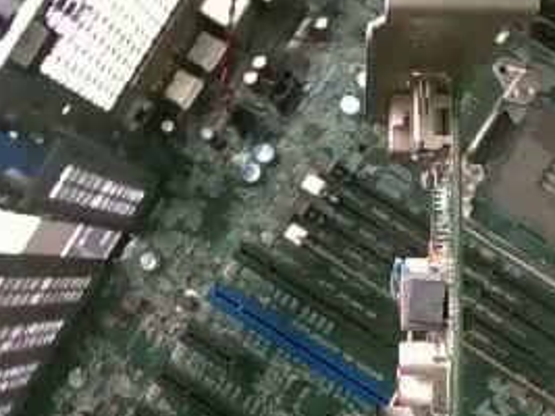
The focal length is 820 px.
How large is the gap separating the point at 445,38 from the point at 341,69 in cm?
22.4

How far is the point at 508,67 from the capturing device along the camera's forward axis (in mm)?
345

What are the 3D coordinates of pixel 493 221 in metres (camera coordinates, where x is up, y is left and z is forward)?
(-0.006, -0.092, 0.339)

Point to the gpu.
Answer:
(429,329)

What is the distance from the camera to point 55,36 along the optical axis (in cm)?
23.6

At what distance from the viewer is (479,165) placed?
34.0cm

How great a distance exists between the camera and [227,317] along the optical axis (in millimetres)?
352

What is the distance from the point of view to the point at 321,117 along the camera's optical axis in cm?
35.4

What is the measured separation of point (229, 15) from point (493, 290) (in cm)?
15.4

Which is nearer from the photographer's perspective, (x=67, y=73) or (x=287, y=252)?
(x=67, y=73)

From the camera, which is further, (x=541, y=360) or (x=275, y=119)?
(x=275, y=119)

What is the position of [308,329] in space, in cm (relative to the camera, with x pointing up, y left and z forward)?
(-5.2, -1.4, 34.6)

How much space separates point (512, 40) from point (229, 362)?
0.18 meters

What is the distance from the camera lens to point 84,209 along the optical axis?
300 mm

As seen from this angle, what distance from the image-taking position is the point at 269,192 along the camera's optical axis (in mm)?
354

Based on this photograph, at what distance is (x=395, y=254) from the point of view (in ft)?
1.12

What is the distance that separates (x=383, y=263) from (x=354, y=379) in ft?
0.17
